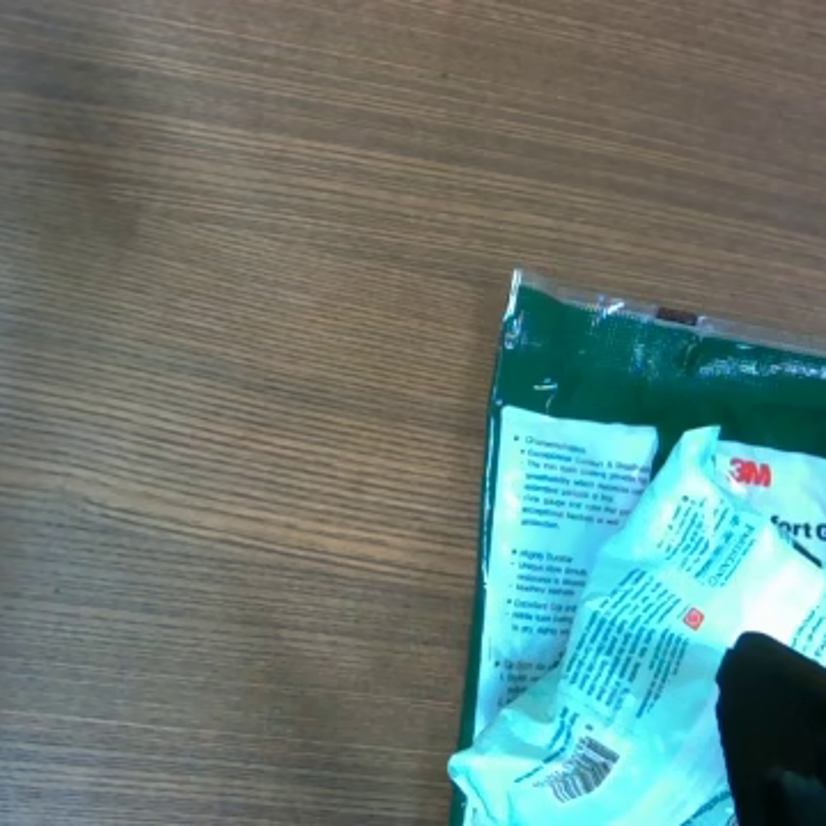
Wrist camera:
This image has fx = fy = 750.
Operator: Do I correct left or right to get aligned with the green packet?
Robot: right
